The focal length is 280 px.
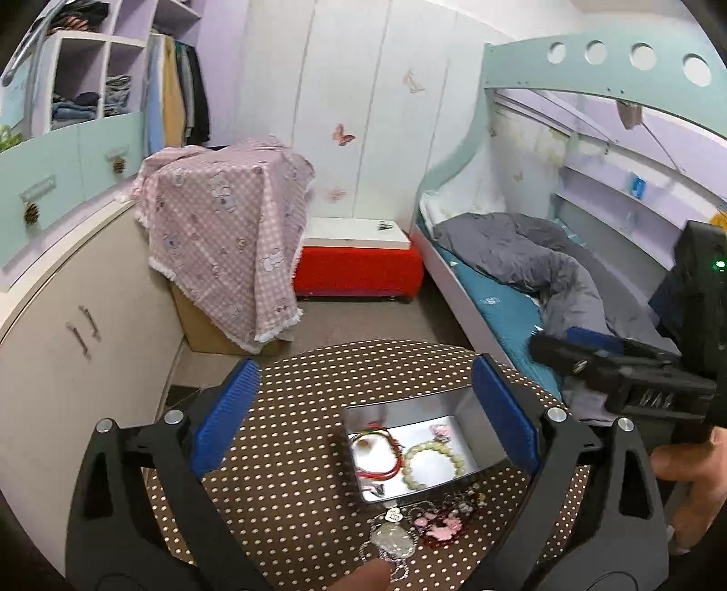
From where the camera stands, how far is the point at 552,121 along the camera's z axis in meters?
1.40

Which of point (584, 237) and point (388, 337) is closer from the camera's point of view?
point (388, 337)

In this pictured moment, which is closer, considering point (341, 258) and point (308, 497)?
point (308, 497)

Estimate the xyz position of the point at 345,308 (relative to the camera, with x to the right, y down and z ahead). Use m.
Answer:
(-0.106, 0.151, 1.543)

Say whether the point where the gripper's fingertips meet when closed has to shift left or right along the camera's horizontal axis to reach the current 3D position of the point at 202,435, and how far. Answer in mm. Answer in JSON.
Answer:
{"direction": "left", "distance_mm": 48}

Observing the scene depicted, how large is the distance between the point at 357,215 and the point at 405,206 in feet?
0.98

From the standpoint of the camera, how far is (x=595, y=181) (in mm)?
1326

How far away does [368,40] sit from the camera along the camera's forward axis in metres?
1.09

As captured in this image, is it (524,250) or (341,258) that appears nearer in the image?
(524,250)

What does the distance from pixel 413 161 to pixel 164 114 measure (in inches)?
52.11

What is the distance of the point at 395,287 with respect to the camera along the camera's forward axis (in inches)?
61.55

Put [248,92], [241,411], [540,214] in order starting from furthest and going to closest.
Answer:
1. [540,214]
2. [248,92]
3. [241,411]

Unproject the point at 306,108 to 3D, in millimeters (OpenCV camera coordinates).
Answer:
(-312, -915, 1268)

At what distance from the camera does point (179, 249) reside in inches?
32.74

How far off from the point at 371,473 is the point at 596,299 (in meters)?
0.98

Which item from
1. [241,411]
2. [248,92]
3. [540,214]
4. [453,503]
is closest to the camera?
[241,411]

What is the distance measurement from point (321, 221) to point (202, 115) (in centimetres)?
89.3

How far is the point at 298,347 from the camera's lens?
1.27 meters

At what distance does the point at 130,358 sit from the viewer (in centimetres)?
64.2

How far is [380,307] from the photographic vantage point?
1604 mm

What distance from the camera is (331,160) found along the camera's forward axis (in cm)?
145.8

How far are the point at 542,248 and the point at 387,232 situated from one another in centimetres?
83.0

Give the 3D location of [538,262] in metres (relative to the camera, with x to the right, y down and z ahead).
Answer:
(0.740, -0.078, 1.032)

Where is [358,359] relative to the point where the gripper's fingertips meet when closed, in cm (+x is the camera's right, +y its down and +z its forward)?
(-0.8, 7.0, 23.6)

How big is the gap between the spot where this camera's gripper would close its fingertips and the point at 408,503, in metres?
0.20

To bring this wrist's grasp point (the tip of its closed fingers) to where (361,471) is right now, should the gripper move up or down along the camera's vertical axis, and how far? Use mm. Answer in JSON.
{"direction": "down", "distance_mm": 154}

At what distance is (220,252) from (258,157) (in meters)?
0.36
